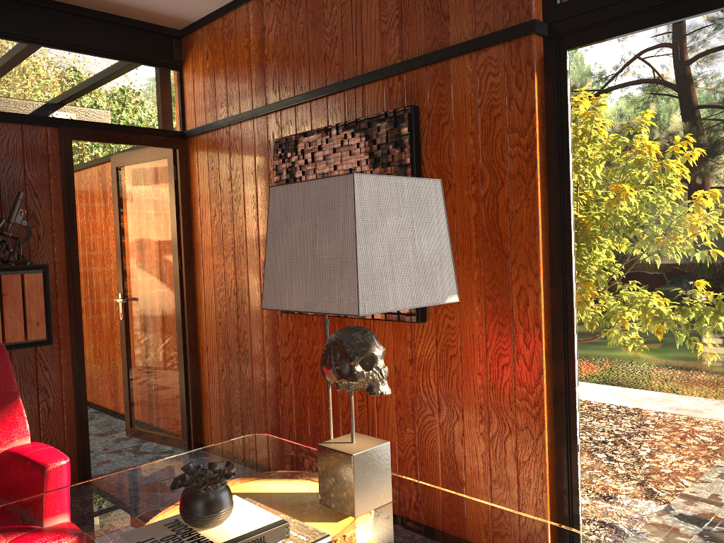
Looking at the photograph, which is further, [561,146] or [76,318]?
[76,318]

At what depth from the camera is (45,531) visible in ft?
4.46

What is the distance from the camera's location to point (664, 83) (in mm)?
1933

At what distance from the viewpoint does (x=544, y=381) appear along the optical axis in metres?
2.20

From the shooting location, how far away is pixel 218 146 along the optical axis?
3.59 m

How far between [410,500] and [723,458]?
106 centimetres

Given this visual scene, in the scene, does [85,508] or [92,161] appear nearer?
[85,508]

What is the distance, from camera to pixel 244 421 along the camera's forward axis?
140 inches

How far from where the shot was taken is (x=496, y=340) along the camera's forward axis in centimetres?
232

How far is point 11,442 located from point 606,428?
6.43 ft

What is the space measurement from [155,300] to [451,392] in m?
2.30

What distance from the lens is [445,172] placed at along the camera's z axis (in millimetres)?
2450

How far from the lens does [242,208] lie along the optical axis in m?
3.45

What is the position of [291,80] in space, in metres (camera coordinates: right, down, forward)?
(-0.35, -0.94, 3.09)

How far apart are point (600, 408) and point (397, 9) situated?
1.74 m

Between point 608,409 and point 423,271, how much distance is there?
3.79 feet

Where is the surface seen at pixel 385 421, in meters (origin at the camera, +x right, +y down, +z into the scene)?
(0.10, 0.66, 2.76)

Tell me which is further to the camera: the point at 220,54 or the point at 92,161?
the point at 92,161

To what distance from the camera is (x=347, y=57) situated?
2.80 meters

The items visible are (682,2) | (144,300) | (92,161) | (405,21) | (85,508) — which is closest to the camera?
(85,508)

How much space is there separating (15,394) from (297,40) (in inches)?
78.4

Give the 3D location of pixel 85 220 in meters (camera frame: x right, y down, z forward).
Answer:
(-2.21, -0.41, 5.03)

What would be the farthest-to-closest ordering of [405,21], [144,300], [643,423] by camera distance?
1. [144,300]
2. [405,21]
3. [643,423]
